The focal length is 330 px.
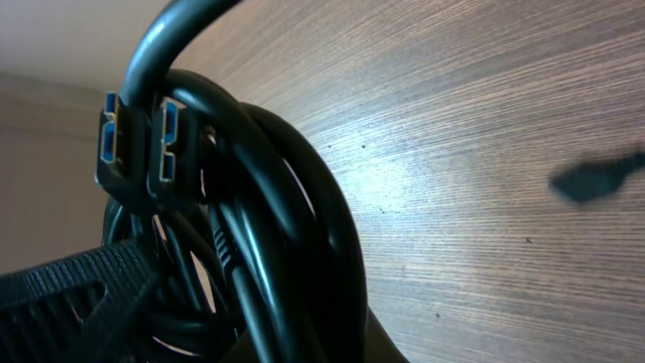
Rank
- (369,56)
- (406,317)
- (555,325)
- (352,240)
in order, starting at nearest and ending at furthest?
(352,240)
(555,325)
(406,317)
(369,56)

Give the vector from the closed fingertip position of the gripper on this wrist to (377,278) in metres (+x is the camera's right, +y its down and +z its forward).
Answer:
(0.054, 0.055, 0.206)

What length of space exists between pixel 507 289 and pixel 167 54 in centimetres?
24.7

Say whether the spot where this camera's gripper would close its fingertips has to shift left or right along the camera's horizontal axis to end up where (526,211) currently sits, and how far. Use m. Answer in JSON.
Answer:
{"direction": "right", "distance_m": 0.140}

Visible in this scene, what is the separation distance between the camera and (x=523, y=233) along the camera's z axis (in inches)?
8.64

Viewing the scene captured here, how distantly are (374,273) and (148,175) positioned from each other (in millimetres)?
258

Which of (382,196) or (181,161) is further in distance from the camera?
(382,196)

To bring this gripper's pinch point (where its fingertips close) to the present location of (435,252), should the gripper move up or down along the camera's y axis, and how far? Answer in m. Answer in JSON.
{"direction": "down", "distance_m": 0.023}

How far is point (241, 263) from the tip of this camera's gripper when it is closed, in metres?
0.031

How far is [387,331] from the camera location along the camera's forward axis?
29.2cm

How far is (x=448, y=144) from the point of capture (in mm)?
256

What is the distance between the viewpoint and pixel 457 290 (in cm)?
25.0

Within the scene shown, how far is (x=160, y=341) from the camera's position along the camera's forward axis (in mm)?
106

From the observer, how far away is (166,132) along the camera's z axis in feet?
0.252

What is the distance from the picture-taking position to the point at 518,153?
0.731 feet

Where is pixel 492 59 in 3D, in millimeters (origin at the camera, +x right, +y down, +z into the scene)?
(126, -88, 235)

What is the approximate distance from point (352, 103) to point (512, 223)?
0.583ft

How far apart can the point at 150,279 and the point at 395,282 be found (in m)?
0.234

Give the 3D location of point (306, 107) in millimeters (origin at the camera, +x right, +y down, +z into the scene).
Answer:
(-14, -83, 371)

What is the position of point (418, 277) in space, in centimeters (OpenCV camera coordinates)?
(8.3, 8.1, 27.2)

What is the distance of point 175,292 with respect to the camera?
109 millimetres

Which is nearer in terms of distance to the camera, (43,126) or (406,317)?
(406,317)

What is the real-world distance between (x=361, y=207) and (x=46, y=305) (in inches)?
10.10

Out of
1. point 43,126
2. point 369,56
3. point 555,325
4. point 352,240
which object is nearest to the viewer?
point 352,240

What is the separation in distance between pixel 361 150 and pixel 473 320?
16.9 centimetres

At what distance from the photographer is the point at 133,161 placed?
0.079 metres
